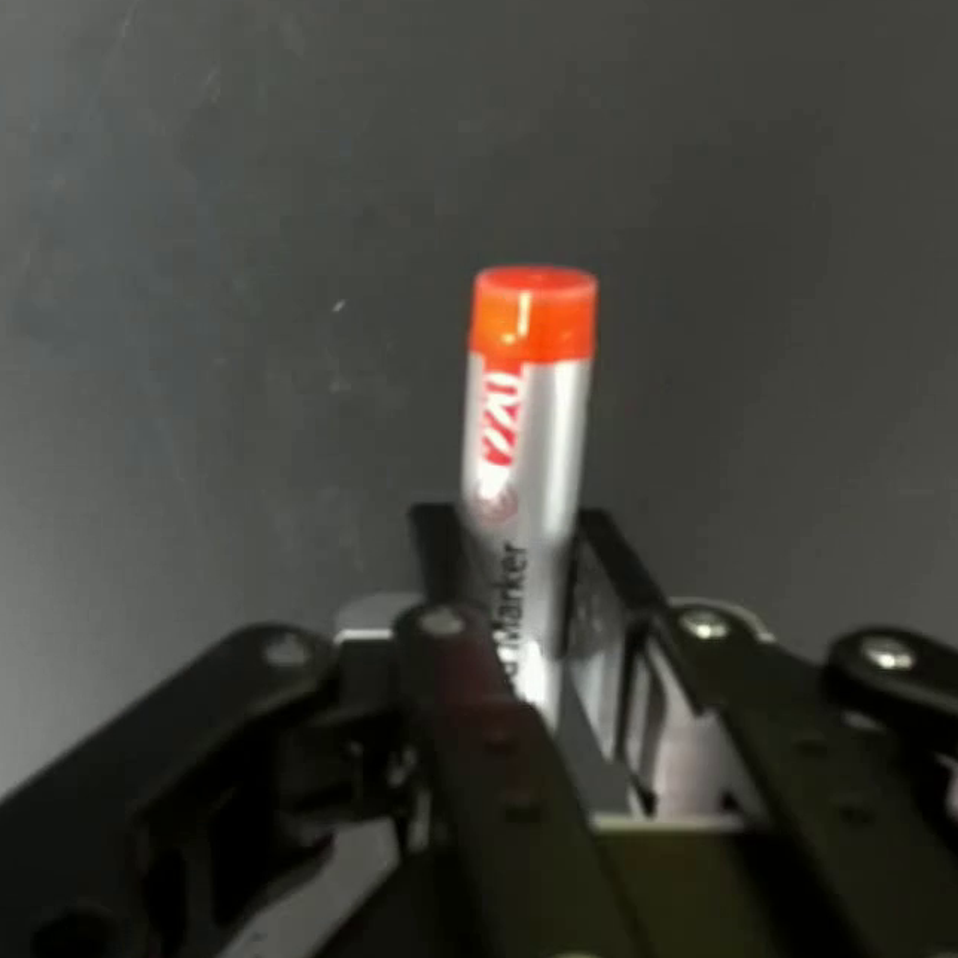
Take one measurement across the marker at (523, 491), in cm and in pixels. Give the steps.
Physical size: about 1.6 cm
Edge pixels: (463, 486), (577, 497)
Size in pixels = sqrt((577 - 463)^2 + (497 - 486)^2) = 115 px
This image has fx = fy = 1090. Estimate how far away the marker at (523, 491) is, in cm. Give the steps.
Distance from the camera = focal length * physical size / size in pixels = 1090 * 1.6 / 115 = 15.2 cm
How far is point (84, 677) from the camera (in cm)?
26.7
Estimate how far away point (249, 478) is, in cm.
26.2
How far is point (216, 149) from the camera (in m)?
0.249
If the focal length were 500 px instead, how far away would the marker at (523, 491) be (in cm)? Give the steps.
Distance from the camera = focal length * physical size / size in pixels = 500 * 1.6 / 115 = 7.0 cm
